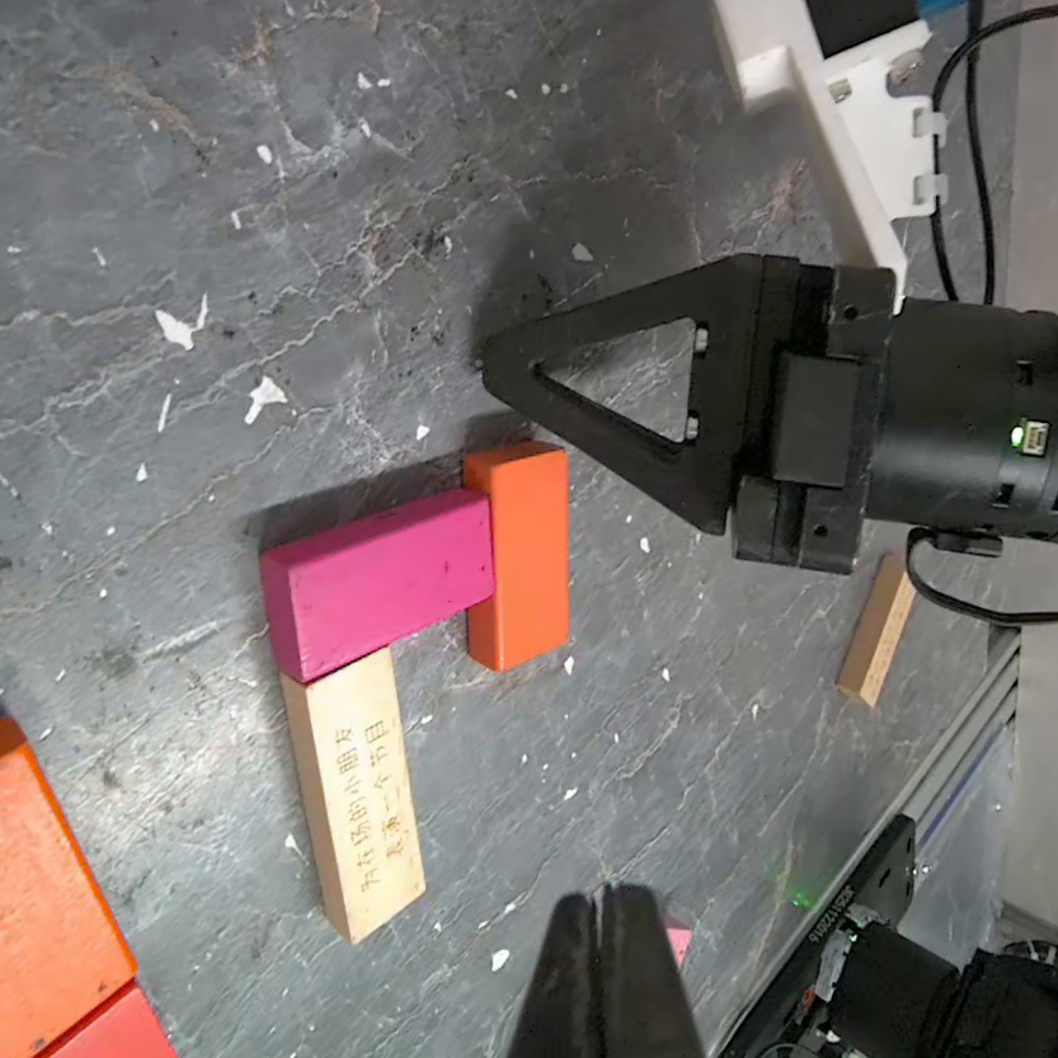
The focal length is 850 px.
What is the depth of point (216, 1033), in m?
0.214
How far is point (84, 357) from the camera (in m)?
0.168
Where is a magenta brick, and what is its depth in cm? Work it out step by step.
Pixel: (382, 577)
Edges: (270, 622), (489, 549)
Apparent size = sqrt((489 - 270)**2 + (622 - 549)**2) = 231 px
Real size ~ 5.9 cm
Depth = focal length * real size / apparent size = 850 * 5.9 / 231 = 21.7 cm
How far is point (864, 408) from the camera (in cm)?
18.1
